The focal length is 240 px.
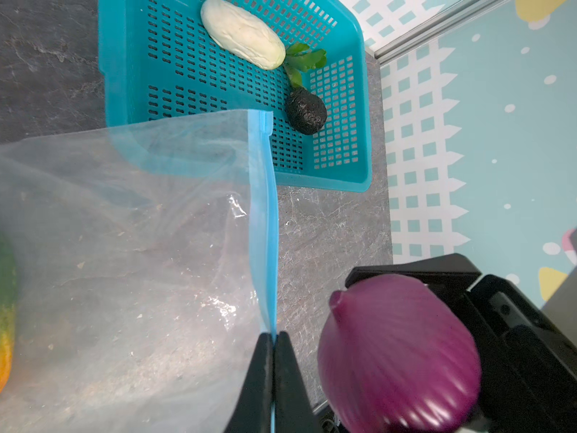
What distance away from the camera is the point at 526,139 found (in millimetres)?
517

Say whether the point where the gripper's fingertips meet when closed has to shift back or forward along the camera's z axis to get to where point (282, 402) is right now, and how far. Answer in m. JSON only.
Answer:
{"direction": "back", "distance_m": 0.030}

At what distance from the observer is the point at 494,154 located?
0.551 meters

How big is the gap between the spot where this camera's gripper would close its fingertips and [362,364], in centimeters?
4.1

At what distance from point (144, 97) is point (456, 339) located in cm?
32.7

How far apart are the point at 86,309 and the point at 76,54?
0.234 meters

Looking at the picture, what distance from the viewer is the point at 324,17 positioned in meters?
0.365

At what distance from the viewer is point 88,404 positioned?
22.1cm

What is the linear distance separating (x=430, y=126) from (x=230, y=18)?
0.550 meters

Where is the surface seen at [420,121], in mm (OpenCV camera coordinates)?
(339, -231, 650)

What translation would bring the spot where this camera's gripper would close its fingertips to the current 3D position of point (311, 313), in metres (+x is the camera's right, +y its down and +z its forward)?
(0.046, 0.111, 0.341)

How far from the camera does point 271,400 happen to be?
0.074m

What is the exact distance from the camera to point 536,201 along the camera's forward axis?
51.0 centimetres

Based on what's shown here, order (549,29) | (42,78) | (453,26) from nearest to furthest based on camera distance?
(42,78), (549,29), (453,26)

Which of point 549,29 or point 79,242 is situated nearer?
point 79,242

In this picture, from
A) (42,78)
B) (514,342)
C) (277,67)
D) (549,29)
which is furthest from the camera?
(549,29)

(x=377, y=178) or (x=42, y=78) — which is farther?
(x=377, y=178)

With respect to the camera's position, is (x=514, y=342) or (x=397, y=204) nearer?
(x=514, y=342)

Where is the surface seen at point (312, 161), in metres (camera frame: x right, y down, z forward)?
(0.042, -0.093, 0.442)

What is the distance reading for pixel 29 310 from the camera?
195 millimetres

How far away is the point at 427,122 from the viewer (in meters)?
0.638

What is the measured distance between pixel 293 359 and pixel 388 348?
1.80 inches

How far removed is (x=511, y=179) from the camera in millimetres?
534

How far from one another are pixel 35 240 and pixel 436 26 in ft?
2.736

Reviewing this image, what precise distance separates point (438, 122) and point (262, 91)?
18.79 inches

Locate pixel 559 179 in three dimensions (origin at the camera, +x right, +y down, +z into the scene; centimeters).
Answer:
(50.5, -6.6, 48.9)

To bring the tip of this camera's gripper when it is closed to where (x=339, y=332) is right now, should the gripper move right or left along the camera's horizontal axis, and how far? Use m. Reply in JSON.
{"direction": "right", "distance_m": 0.031}
